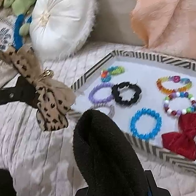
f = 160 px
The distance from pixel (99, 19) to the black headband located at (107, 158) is 64 cm.
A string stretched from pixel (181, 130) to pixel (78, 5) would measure 52 cm.
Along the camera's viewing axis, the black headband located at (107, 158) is 10 cm out.
